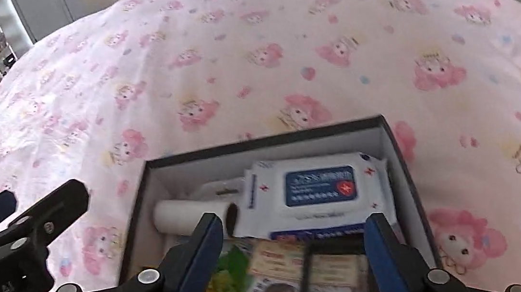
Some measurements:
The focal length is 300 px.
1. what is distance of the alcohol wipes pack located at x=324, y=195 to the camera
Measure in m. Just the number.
0.298
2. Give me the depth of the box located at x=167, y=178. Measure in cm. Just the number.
35.7
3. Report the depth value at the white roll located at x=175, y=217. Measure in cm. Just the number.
31.4
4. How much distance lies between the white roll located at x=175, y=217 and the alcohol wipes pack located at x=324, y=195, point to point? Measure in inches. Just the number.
6.8
